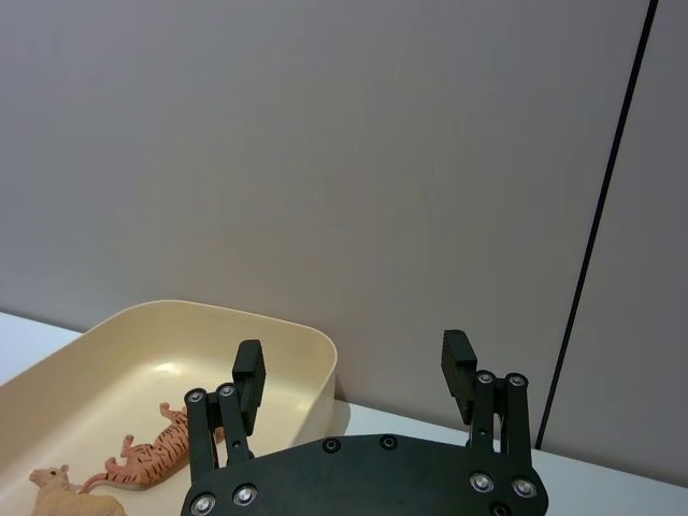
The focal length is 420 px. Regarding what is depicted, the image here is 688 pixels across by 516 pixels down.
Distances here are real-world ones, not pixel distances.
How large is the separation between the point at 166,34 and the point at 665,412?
494 millimetres

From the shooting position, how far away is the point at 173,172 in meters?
0.390

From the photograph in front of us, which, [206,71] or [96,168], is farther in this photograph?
[96,168]

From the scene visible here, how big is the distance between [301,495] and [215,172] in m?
0.320

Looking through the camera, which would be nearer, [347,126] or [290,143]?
[347,126]

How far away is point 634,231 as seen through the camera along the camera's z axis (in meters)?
0.284

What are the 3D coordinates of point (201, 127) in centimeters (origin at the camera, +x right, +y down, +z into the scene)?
(-12.0, -11.2, 35.9)

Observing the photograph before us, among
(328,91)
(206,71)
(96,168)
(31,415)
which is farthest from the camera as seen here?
(96,168)

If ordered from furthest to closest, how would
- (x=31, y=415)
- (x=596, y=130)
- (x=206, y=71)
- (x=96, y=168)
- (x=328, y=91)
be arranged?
(x=96, y=168)
(x=31, y=415)
(x=206, y=71)
(x=328, y=91)
(x=596, y=130)

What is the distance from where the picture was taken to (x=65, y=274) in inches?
20.02

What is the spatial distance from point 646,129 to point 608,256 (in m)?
0.087

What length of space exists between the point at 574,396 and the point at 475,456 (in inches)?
11.56

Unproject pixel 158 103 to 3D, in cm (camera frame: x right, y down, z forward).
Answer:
(-15.9, -13.4, 36.3)

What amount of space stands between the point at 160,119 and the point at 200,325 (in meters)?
0.210

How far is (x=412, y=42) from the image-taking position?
281 mm

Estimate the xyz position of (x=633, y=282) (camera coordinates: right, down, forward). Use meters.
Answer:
(0.206, 0.017, 0.297)

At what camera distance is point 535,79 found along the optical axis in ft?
0.875

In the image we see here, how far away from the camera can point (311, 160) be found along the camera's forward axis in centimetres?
33.9

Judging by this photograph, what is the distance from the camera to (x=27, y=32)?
0.378 m

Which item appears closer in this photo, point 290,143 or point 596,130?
point 596,130

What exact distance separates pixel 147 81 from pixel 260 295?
0.215 meters

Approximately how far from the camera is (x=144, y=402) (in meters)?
0.424

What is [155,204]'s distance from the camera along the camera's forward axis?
414 mm
